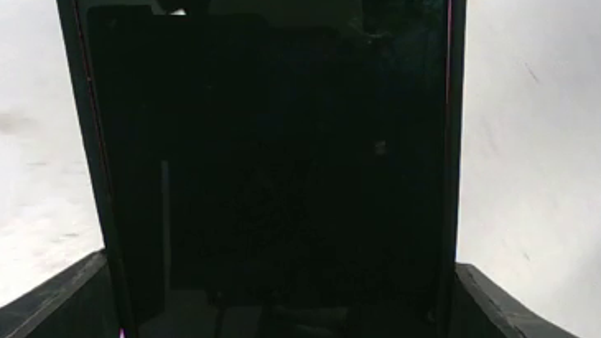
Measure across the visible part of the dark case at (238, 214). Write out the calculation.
Real size ≈ 7.3 cm
Edge pixels: (102, 223), (455, 202)
Apparent size = √((455 - 102)² + (223 - 202)²) = 354 px
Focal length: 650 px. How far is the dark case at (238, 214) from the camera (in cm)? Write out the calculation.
Depth = focal length · real size / apparent size = 650 · 7.3 / 354 = 13.4 cm
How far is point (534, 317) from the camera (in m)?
0.11
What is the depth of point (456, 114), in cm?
12.8
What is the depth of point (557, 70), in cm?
42.6
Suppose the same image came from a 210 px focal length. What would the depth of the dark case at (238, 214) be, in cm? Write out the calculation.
Depth = focal length · real size / apparent size = 210 · 7.3 / 354 = 4.3 cm
